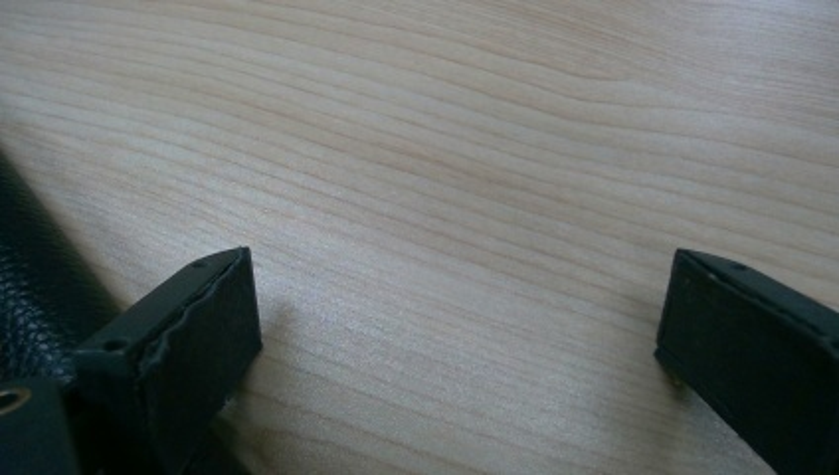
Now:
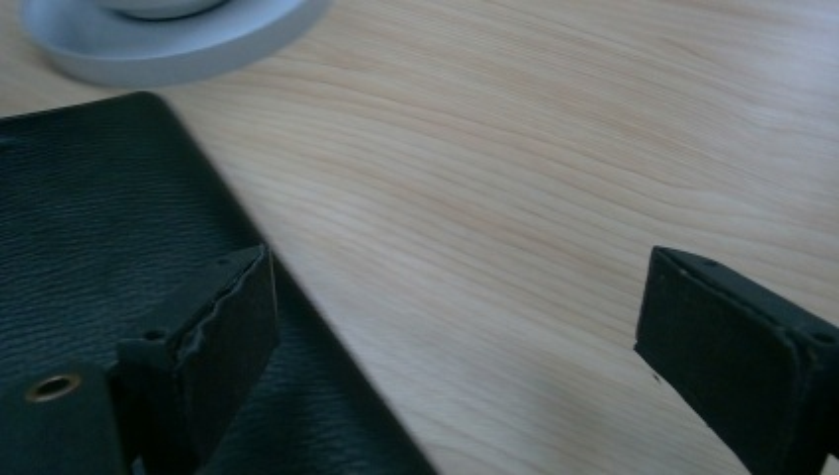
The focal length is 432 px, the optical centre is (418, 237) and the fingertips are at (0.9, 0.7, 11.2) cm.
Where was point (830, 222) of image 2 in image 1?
[768, 108]
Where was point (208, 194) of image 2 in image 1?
out of view
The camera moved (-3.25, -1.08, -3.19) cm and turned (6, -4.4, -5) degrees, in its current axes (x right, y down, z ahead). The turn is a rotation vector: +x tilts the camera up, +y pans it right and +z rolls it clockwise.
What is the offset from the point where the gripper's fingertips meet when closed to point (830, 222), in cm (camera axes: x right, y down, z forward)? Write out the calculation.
Same point in image 1: (768, 108)
Lens distortion: small
Corrected for the turn = (768, 108) rotated by (-6, 4.4, 5) degrees = (826, 182)
Parallax in y = 182 − 222 = -40 px
Pixels from centre = 182 − 237 = -55 px
Depth = (focal length × move down − pixels from centre × move ahead) / parallax = (432 × (-1.08) − (-55) × (-3.19)) / (-40) = (-466.56 − 175.45) / (-40) = -642.01 / (-40) = 16.1 cm
Right of the camera ≈ 15.5 cm
Down from the camera ≈ -0.5 cm
From the fingertips = (right, down, depth) − fingertips = (15.5, -0.5, 16.1) − (0.9, 0.7, 11.2) = (14.6, -1.2, 4.9) cm
Would the fingertips close on that exact spot? no
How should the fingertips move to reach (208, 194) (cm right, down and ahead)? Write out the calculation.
Same point in image 1: out of view, so can't triangulate
Depth by eye ≈ 14.3 cm
Right of the camera = (x − centre x) × depth / focal length = (208 − 418) × 14.3 / 432 = -7.0 cm
Down from the camera = (y − centre y) × depth / focal length = (194 − 237) × 14.3 / 432 = -1.4 cm
From the fingertips = (right, down, depth) − fingertips = (-7.0, -1.4, 14.3) − (0.9, 0.7, 11.2) = (-7.9, -2.1, 3.1) cm
Would the fingertips close on that exact spot? no
